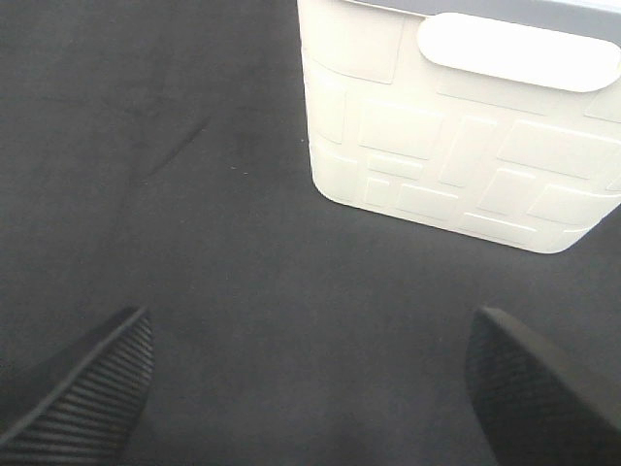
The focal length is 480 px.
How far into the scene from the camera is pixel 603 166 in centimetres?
27.4

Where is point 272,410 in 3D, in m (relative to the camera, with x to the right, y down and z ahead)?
(-0.024, 0.121, 0.303)

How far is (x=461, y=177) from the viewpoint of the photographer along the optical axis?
315 mm

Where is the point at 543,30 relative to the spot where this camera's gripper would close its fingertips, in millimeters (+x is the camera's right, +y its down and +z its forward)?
(101, -112, 92)

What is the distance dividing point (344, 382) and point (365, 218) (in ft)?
0.421

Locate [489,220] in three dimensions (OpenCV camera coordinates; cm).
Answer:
(12.8, 0.3, 34.9)

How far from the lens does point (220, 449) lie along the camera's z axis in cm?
29.1

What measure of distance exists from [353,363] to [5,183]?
0.315 metres

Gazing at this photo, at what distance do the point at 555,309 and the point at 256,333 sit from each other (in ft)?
0.684

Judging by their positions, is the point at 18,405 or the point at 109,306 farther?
the point at 109,306

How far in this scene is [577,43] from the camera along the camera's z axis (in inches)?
8.38

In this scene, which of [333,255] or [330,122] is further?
[333,255]

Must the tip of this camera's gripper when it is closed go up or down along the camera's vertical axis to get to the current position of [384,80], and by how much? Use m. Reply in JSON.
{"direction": "up", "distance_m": 0.105}

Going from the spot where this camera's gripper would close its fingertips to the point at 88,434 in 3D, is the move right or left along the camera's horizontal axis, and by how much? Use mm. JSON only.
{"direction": "left", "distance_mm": 40}

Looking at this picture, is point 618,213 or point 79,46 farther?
point 79,46

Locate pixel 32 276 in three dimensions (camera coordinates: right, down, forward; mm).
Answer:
(-200, 43, 353)

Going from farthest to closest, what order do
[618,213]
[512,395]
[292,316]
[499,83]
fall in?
[618,213] → [292,316] → [499,83] → [512,395]

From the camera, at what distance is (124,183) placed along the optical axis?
1.316 ft

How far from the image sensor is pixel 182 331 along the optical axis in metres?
0.331

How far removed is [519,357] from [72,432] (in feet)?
0.268

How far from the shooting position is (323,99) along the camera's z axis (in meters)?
0.292

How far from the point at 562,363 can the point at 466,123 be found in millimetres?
205

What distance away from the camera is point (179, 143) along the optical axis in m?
0.427

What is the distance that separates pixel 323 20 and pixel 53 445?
8.62 inches

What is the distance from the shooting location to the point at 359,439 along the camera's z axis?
29.4cm

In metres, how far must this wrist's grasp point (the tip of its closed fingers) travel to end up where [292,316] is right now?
0.221

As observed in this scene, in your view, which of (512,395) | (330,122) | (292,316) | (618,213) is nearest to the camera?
(512,395)
